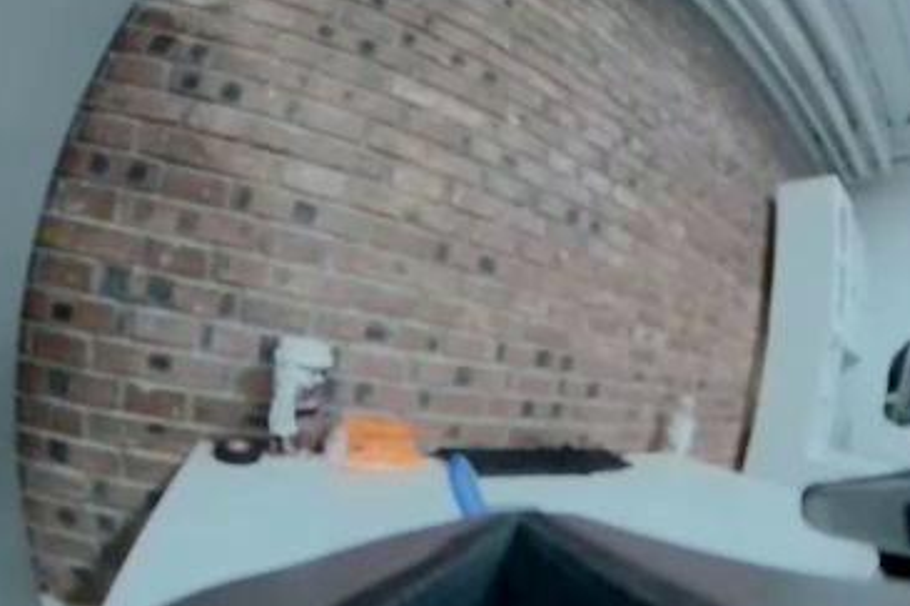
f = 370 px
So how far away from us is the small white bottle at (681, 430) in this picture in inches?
40.0 inches.
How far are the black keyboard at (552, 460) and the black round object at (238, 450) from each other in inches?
22.6 inches.
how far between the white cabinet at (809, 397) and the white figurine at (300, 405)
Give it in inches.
63.8 inches.
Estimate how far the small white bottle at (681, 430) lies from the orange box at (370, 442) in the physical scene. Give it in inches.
33.7 inches.
